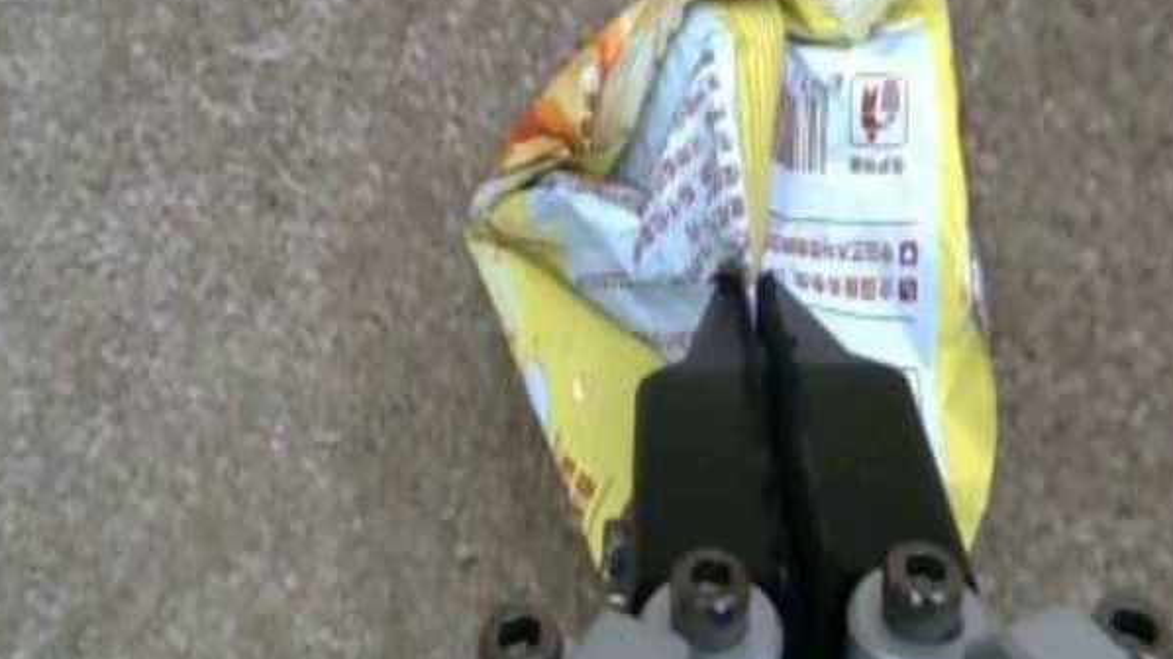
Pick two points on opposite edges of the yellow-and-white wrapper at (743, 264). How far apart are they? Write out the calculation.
Physical span ≈ 7.3 cm
Edge pixels: (489, 292), (969, 241)
Span in pixels = sqrt((969 - 489)^2 + (292 - 241)^2) = 483 px
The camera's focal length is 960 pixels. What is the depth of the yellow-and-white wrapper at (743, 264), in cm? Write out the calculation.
Distance = focal length * physical span / span in pixels = 960 * 7.3 / 483 = 14.5 cm
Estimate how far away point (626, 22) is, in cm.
14.5
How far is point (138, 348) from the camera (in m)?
0.180
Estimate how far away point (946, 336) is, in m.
0.135
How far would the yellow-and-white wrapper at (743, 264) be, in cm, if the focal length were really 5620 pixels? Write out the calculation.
Distance = focal length * physical span / span in pixels = 5620 * 7.3 / 483 = 84.9 cm
